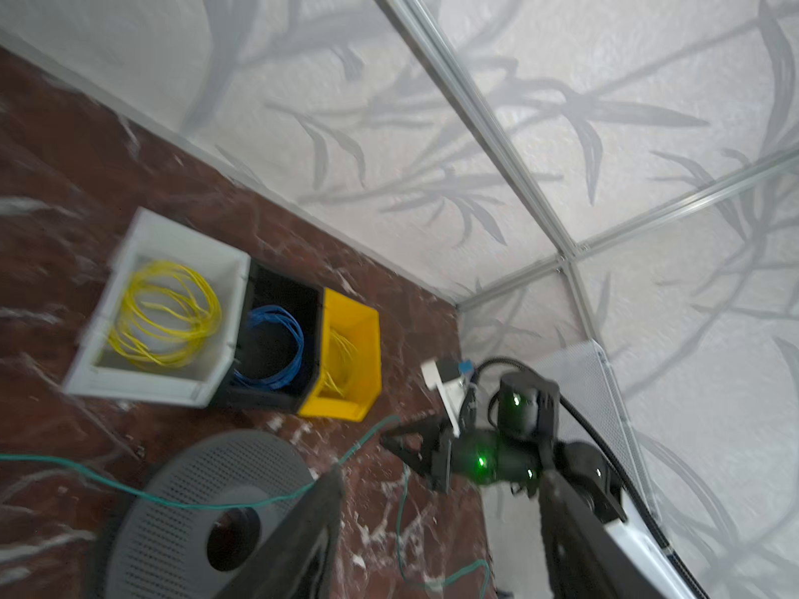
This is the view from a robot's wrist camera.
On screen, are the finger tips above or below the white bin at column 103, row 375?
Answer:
Below
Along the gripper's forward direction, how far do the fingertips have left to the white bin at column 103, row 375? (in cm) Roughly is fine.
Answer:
20 cm
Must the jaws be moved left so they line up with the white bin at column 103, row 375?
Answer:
Yes
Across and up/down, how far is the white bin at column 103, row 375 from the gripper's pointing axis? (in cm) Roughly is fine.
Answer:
32 cm to the left, 12 cm down
